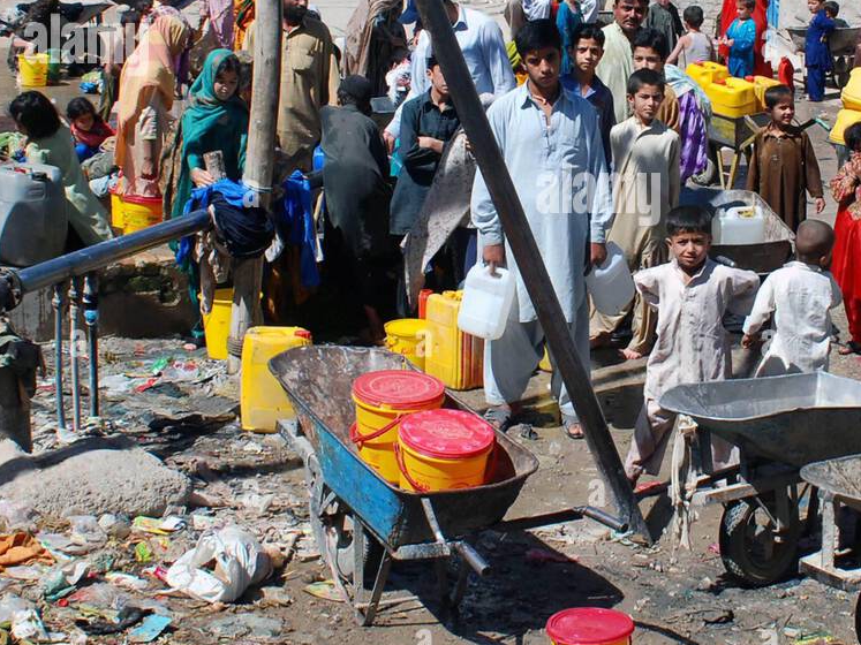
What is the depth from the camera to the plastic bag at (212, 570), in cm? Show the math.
Edge pixels: (186, 596), (252, 533)
Real size across the line of sight ≈ 32.8 cm
Size in the image = sqrt((252 - 186)^2 + (596 - 533)^2) = 91 px
Focal length ≈ 1520 px
Depth = focal length * real size / size in the image = 1520 * 32.8 / 91 = 547.9 cm
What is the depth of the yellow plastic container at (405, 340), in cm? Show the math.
Edge pixels: (417, 318), (418, 368)
Real size across the line of sight ≈ 25.6 cm
Size in the image = sqrt((418 - 417)^2 + (368 - 318)^2) = 50 px
Depth = focal length * real size / size in the image = 1520 * 25.6 / 50 = 778.2 cm
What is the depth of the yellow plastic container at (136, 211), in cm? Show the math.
Edge pixels: (110, 213), (163, 213)
Real size across the line of sight ≈ 30.9 cm
Size in the image = 163 - 110 = 53 px
Depth = focal length * real size / size in the image = 1520 * 30.9 / 53 = 886.2 cm
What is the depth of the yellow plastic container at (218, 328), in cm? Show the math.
Edge pixels: (220, 288), (213, 360)
Real size across the line of sight ≈ 37.1 cm
Size in the image = sqrt((220 - 213)^2 + (360 - 288)^2) = 72 px
Depth = focal length * real size / size in the image = 1520 * 37.1 / 72 = 783.2 cm
